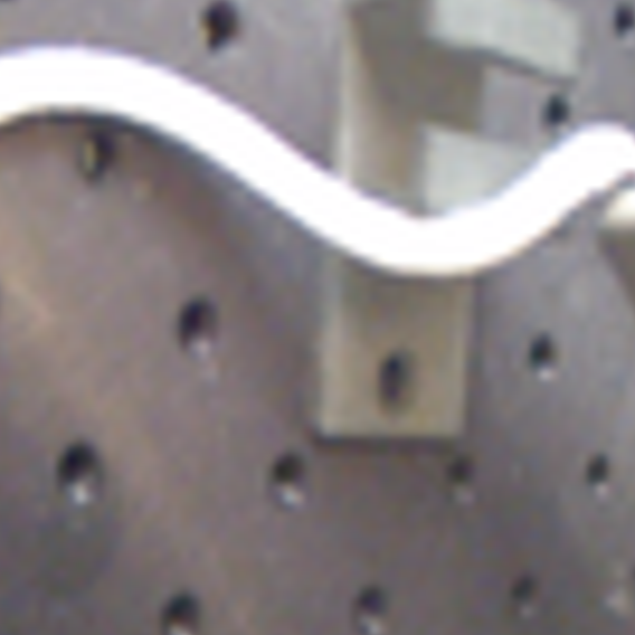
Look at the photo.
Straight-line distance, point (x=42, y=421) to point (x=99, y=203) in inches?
1.0 inches.
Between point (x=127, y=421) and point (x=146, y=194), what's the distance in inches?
1.0 inches.
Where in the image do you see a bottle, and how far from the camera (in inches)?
Not in this picture.
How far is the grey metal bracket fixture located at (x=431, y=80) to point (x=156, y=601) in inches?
3.1 inches.
